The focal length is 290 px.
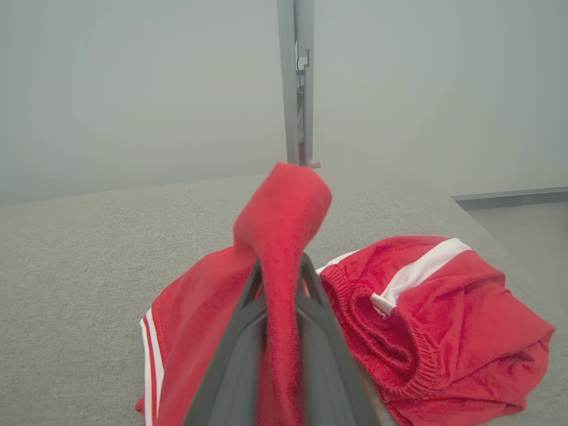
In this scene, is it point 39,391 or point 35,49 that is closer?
point 39,391

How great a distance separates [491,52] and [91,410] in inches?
35.33

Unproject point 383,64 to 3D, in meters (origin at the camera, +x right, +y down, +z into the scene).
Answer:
(0.221, -0.331, 0.648)

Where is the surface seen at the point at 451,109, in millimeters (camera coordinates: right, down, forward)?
(411, -254, 715)

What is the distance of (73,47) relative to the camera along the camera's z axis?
1.744 ft

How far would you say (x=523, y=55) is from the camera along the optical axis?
2.100 feet

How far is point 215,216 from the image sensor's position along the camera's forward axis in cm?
38.2

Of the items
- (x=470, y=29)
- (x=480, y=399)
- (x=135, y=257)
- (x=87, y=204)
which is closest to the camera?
(x=480, y=399)

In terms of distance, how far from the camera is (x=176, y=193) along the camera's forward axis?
1.456 ft

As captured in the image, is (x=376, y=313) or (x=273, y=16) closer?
(x=376, y=313)

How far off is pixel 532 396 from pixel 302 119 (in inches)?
24.65

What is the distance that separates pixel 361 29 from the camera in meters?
0.604

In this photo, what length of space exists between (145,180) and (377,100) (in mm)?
600

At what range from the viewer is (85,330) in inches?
9.99

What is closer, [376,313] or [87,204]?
[376,313]

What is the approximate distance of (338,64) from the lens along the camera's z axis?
641 mm

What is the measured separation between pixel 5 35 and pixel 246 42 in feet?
1.465

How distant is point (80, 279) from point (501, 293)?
1.279ft

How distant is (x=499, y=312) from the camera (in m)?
0.207

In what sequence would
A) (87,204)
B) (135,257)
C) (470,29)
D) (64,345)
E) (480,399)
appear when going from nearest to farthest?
(480,399) → (64,345) → (135,257) → (87,204) → (470,29)

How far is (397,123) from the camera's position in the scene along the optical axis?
2.397 ft

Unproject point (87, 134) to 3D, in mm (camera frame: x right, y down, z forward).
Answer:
(-444, -177, 635)

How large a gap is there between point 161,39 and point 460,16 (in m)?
0.613
